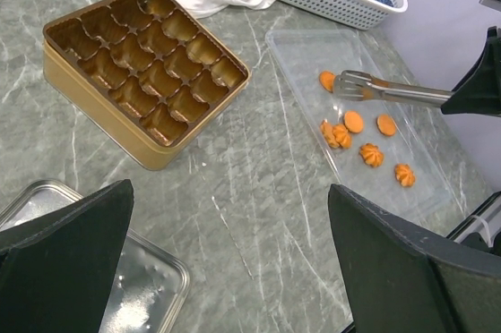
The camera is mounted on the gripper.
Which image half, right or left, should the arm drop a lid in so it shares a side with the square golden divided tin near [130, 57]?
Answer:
Left.
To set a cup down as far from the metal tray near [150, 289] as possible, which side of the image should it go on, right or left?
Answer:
Right.
